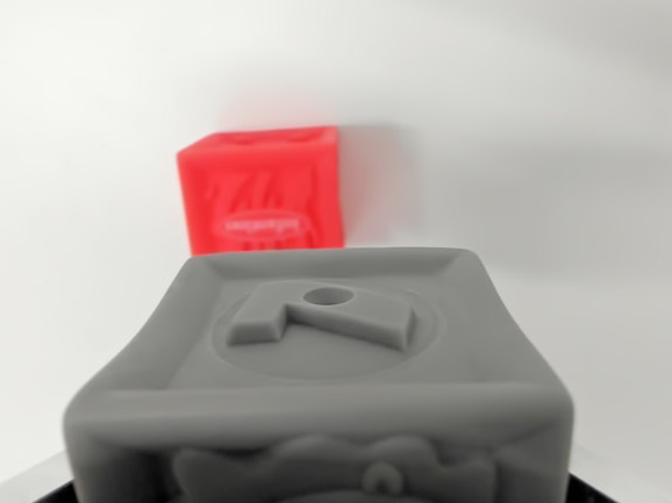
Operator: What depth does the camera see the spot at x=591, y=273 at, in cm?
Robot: 26.4 cm.
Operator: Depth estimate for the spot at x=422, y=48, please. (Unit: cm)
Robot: 23.9 cm.
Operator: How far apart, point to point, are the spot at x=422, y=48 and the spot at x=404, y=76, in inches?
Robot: 0.5 in.
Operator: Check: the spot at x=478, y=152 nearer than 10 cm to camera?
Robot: No.
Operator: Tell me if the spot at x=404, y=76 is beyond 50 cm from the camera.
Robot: No.
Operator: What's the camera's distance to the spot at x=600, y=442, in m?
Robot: 0.288 m.
